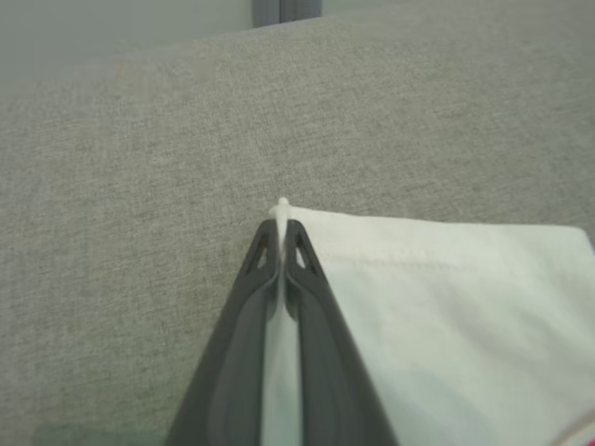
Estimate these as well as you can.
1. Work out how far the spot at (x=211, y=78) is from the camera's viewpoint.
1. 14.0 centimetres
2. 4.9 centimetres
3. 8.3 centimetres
1. 14.0 centimetres
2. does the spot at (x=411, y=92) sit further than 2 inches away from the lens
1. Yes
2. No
1. Yes
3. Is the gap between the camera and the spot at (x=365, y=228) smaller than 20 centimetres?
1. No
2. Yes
2. Yes
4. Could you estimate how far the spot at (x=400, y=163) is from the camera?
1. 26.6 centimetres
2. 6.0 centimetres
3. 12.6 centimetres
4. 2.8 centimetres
3. 12.6 centimetres
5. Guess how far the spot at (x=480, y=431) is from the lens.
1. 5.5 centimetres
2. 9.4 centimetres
2. 9.4 centimetres
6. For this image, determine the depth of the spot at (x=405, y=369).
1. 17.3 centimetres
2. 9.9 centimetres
2. 9.9 centimetres
